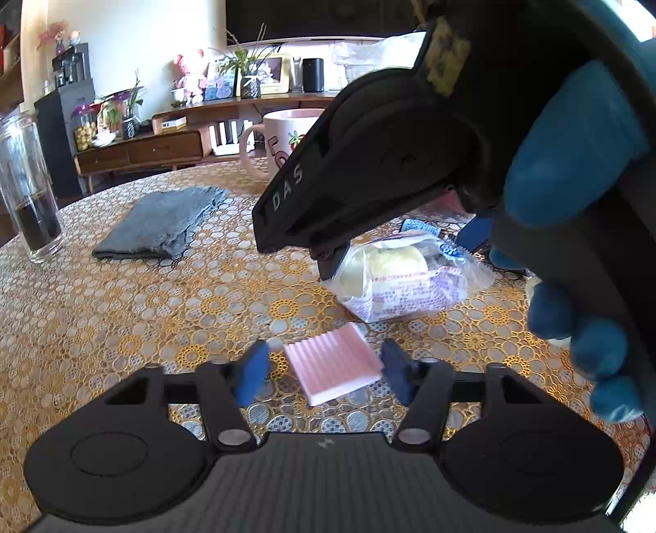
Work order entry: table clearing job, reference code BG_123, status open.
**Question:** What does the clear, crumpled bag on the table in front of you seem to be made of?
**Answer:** Thin, clear plastic

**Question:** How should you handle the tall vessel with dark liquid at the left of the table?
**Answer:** Grip it gently and keep it upright so that the dark liquid doesn't spill.

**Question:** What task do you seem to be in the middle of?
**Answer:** I seem to be picking up or placing a small pink ridged piece on the table.

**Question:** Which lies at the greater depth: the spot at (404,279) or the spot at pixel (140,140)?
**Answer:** My answer is the spot at pixel (140,140).

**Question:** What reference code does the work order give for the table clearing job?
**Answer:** The work order gives the reference code BG_123.

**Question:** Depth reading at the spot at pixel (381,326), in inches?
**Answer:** Close to 7.3 inches.

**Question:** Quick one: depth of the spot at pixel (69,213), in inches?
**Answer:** I'd estimate 14.0 inches.

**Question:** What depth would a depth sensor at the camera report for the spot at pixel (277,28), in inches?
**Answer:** I'd say 51.9 inches.

